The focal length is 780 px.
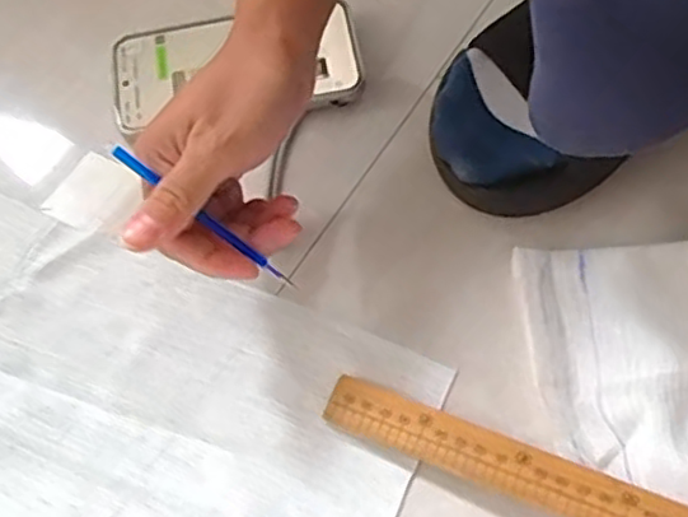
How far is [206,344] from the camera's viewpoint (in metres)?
0.425

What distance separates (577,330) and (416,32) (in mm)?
219

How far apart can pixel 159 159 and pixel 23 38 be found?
23.7 cm

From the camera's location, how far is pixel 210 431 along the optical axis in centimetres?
40.5

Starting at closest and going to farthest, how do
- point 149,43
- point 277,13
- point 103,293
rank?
point 277,13, point 103,293, point 149,43

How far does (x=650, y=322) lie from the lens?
39.9 cm

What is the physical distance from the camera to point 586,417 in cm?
40.0

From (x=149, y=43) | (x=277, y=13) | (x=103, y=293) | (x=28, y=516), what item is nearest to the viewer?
(x=277, y=13)

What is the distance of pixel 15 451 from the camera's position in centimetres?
40.2

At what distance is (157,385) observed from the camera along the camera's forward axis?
416mm

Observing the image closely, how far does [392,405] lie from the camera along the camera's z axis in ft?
1.296

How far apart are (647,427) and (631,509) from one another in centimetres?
4.0

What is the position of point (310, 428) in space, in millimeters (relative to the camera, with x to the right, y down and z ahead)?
(-17, 87, 403)

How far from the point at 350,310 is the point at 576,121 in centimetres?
17.0

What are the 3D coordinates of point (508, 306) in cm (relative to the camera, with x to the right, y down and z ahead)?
(9.0, 2.6, 42.5)

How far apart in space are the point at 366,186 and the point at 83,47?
216mm

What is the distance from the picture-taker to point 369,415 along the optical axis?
39.4 centimetres

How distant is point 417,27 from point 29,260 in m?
0.279

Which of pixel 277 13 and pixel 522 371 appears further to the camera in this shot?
pixel 522 371

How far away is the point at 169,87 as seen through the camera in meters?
0.477

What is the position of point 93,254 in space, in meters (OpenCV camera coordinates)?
(-0.143, -0.003, 0.445)

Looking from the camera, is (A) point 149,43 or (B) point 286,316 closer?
(B) point 286,316

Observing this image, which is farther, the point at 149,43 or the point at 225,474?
the point at 149,43
